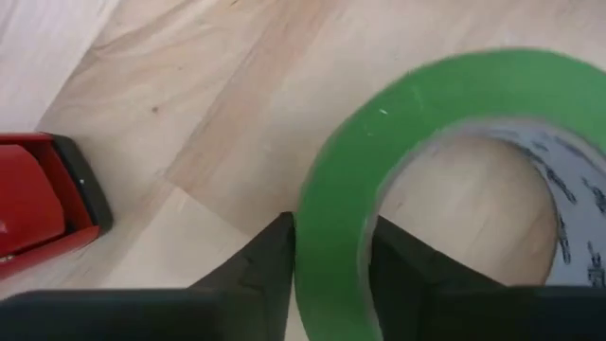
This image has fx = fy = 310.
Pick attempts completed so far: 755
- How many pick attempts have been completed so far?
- So far, 755 pick attempts have been completed.
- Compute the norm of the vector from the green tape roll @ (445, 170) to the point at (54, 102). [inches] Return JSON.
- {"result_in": 5.5}
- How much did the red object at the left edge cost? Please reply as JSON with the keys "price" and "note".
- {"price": null, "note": "The photo doesn't show what it cost, so I can't tell."}
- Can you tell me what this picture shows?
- A close-up view of a roll of green tape between dark gripper fingers over a light wooden surface, with a red and black object at the left edge.
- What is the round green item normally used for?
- Sticking or masking things
